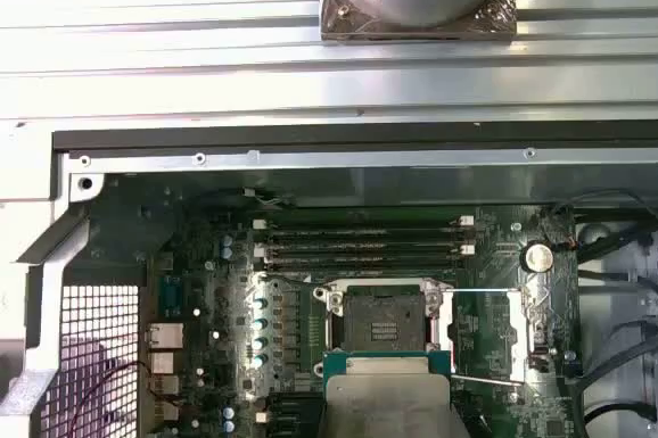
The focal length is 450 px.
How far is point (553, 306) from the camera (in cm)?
32.9
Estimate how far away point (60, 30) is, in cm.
37.6
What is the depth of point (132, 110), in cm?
37.1
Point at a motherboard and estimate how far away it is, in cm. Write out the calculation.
Pixel: (274, 286)
Edges: (185, 332), (578, 336)
Apparent size = sqrt((578 - 185)^2 + (336 - 332)^2) = 393 px
True size ≈ 28.2 cm
Depth = focal length * true size / apparent size = 450 * 28.2 / 393 = 32.3 cm
